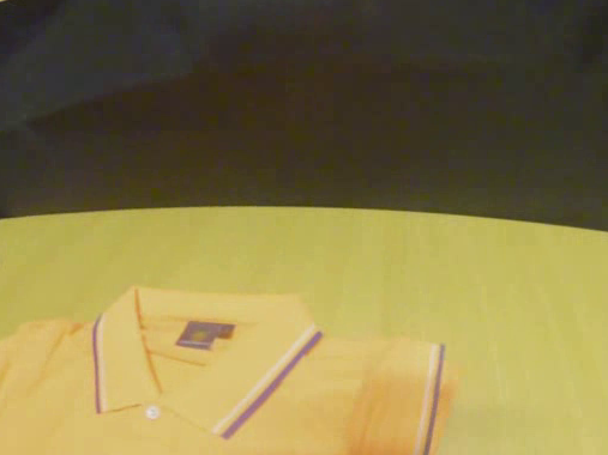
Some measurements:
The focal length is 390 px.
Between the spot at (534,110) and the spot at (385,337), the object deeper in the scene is the spot at (534,110).
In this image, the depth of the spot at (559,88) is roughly 29.4 centimeters.
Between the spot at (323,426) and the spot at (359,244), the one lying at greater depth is the spot at (359,244).
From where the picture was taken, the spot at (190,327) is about 28.5 centimeters away.
